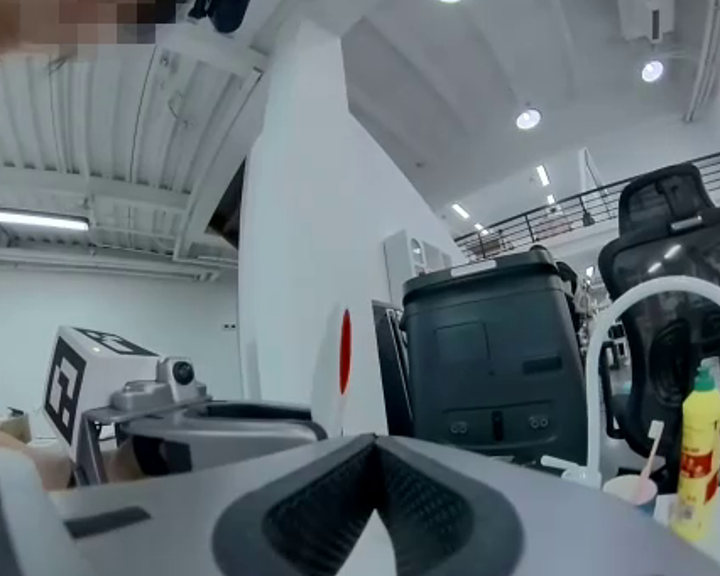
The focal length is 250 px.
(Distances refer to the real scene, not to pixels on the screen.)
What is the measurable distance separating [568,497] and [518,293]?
71.2cm

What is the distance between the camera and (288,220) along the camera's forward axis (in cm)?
59.8

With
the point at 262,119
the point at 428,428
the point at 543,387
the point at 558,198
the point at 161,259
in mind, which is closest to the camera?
the point at 543,387

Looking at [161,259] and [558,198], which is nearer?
[161,259]

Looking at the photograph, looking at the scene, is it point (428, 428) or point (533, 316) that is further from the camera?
point (428, 428)

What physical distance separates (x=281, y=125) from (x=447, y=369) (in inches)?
35.83

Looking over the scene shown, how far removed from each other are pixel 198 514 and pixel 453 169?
6034 millimetres

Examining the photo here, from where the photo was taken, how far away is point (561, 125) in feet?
12.087

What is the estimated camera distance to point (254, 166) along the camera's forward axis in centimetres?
160.4

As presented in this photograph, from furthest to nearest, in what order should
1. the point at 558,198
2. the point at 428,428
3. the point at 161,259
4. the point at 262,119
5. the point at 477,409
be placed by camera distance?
the point at 558,198, the point at 161,259, the point at 262,119, the point at 428,428, the point at 477,409

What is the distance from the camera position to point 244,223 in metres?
1.514

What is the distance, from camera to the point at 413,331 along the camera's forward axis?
0.802 metres

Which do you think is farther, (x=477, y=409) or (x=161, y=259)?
(x=161, y=259)

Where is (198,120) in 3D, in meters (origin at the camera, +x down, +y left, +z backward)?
(-1.215, 1.165, -1.534)

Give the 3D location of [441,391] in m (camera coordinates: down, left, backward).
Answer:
(0.309, -0.245, -0.702)

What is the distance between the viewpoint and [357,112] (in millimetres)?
4165

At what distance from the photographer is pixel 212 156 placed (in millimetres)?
1632

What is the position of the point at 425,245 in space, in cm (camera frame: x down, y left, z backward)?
(-43.4, -64.9, -251.3)

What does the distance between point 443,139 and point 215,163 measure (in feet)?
14.761

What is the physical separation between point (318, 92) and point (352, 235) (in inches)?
22.49

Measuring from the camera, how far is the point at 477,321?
0.681 meters

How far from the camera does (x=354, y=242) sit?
71.5cm

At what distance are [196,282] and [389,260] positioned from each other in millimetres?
2909
